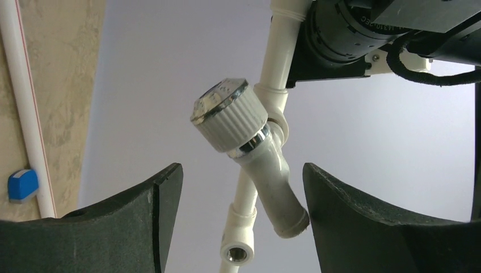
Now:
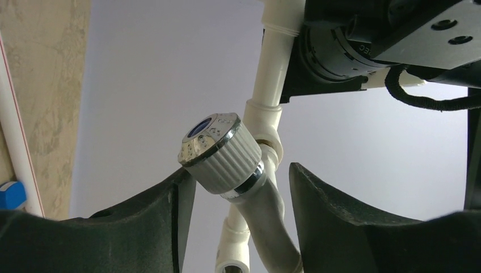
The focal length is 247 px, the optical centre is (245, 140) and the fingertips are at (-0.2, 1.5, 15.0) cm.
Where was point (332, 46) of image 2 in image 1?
[335, 21]
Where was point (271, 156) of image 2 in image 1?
[278, 132]
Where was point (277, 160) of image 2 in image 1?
[283, 137]
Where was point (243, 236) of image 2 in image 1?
[248, 220]
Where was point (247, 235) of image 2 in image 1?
[252, 220]
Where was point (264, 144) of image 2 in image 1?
[270, 121]
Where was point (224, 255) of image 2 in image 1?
[229, 238]
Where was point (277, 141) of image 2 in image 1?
[283, 120]
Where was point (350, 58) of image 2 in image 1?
[352, 31]
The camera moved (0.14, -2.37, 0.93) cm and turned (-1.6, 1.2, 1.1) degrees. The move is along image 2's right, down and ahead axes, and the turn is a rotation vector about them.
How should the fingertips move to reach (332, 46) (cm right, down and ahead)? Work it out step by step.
In image 1: (335, 21)
Lens distortion: small
With the camera's turn undone = (335, 21) rotated by (1.6, -1.2, -1.1) degrees = (328, 12)
Shift in y = 12 - 46 = -34 px
Pixels from centre = 12 - 140 = -128 px
Depth = (focal length × move down - pixels from centre × move ahead) / shift = (247 × (-2.37) - (-128) × 0.93) / (-34) = (-585.39 - (-119.04)) / (-34) = -466.35 / (-34) = 13.7 cm
Right of the camera = (x - centre x) × depth / focal length = (332 - 245) × 13.7 / 247 = 4.8 cm
Down from the camera = (y - centre y) × depth / focal length = (46 - 140) × 13.7 / 247 = -5.2 cm
From the fingertips = (right, down, depth) - fingertips = (4.8, -5.2, 13.7) - (-0.2, 1.5, 15.0) = (5.0, -6.7, -1.3) cm
Would the fingertips close on that exact spot? no
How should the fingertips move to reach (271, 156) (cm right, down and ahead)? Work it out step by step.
In image 1: (278, 132)
Lens distortion: small
With the camera's turn undone = (278, 132) rotated by (1.6, -1.2, -1.1) degrees = (273, 125)
Shift in y = 125 - 156 = -31 px
Pixels from centre = 125 - 140 = -15 px
Depth = (focal length × move down - pixels from centre × move ahead) / shift = (247 × (-2.37) - (-15) × 0.93) / (-31) = (-585.39 - (-13.95)) / (-31) = -571.44 / (-31) = 18.4 cm
Right of the camera = (x - centre x) × depth / focal length = (271 - 245) × 18.4 / 247 = 1.9 cm
Down from the camera = (y - centre y) × depth / focal length = (156 - 140) × 18.4 / 247 = 1.2 cm
From the fingertips = (right, down, depth) - fingertips = (1.9, 1.2, 18.4) - (-0.2, 1.5, 15.0) = (2.1, -0.3, 3.4) cm
Would the fingertips close on that exact spot? no
